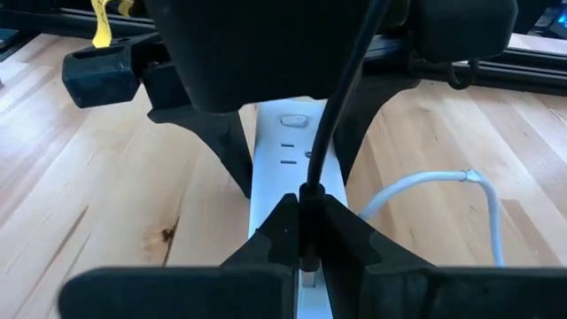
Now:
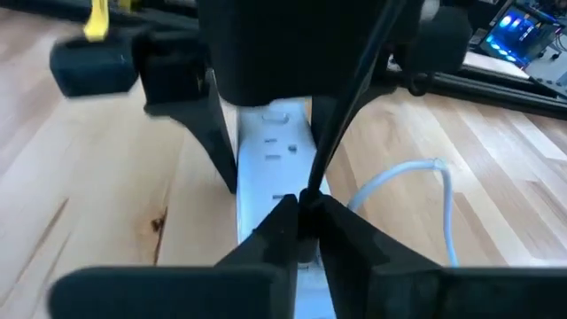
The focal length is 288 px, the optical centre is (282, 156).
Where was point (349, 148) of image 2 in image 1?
[376, 149]
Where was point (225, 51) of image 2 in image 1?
on the gripper
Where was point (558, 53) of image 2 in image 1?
out of view
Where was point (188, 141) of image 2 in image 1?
[205, 148]
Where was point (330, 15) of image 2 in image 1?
moved
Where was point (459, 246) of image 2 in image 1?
[510, 264]
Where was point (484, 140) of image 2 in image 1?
[547, 136]
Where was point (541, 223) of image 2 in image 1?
out of view
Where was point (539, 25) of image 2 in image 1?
out of view
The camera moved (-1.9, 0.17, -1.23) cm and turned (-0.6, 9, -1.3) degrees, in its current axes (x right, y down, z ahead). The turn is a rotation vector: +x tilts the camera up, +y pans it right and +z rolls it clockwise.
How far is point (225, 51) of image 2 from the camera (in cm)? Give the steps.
Same point in image 1: it moves with the camera, so can't triangulate
Depth by eye ≈ 7.5 cm
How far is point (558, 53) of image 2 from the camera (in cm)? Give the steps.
Same point in image 1: out of view, so can't triangulate
Depth by eye ≈ 258.8 cm
